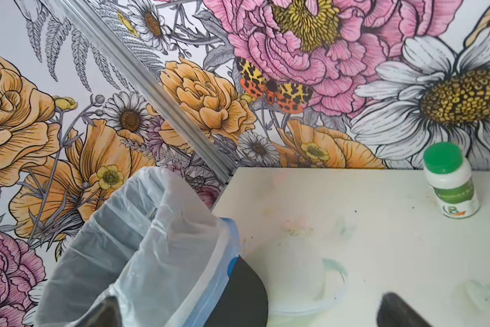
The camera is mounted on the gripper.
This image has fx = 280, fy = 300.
Measured against the claw, the white green-capped bottle lies right.
The forward offset of the white green-capped bottle from the gripper's fingertips along the approach axis is 0.231 m.
